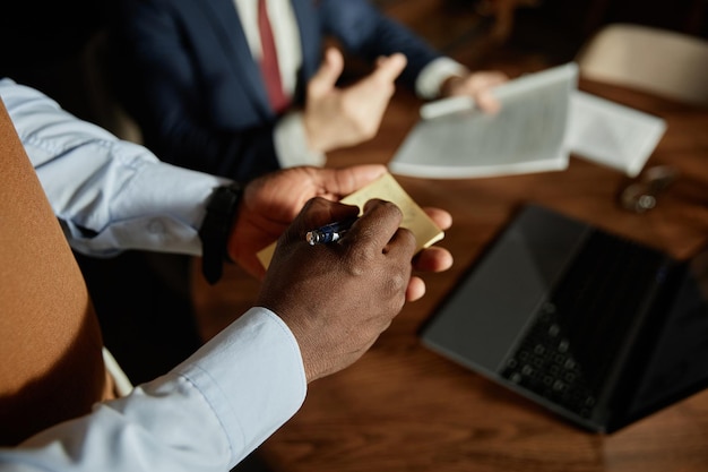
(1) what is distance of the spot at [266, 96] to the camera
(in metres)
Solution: Its depth is about 1.374 m.
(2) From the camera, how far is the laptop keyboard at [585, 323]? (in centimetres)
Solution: 97.9 cm from the camera.
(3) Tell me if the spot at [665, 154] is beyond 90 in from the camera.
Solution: no
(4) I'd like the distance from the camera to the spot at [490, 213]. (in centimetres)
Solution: Depth: 112.9 cm.
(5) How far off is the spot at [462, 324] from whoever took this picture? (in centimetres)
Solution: The camera is 98.6 cm from the spot at [462, 324].
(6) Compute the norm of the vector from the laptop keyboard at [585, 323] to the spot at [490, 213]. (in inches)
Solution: It comes to 9.1 in.
